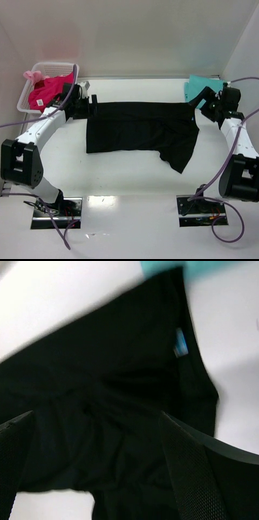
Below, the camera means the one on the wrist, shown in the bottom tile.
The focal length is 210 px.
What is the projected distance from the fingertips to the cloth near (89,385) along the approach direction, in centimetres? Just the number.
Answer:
14.4
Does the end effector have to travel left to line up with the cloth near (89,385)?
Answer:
yes
